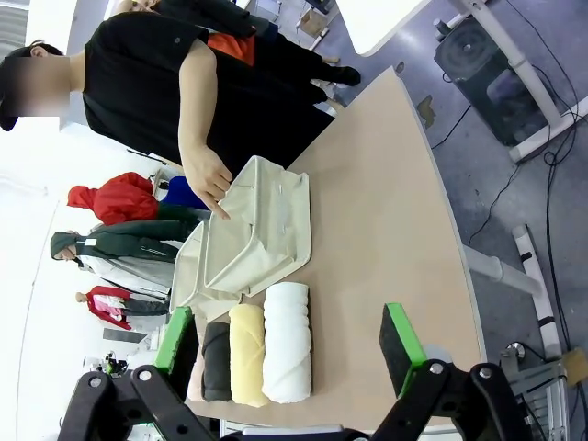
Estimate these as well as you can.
For the white terry towel at (287, 363) to reach the grey towel at (215, 344), which depth direction relative to the camera is needed: farther or closer? -> farther
Is the white terry towel at (287, 363) too wide for the fingers, given they open to 20 centimeters? (Y/N) -> N
